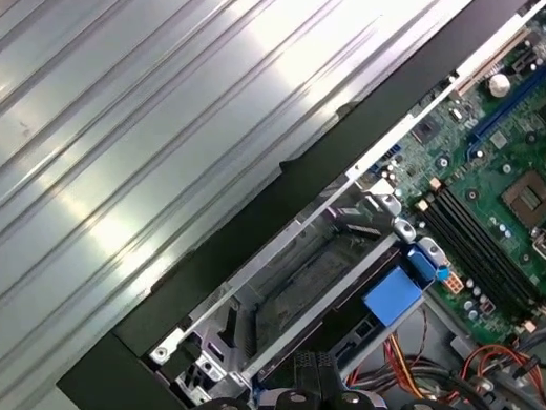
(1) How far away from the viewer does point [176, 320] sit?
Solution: Measured from the camera, point [176, 320] is 8 inches away.
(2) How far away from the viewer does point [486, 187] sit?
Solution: Measured from the camera, point [486, 187] is 14 inches away.
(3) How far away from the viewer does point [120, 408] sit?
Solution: Measured from the camera, point [120, 408] is 7 inches away.
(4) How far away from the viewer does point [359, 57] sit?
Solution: Measured from the camera, point [359, 57] is 15 inches away.
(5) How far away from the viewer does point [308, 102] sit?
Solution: Measured from the camera, point [308, 102] is 15 inches away.
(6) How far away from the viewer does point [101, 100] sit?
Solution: Measured from the camera, point [101, 100] is 14 inches away.
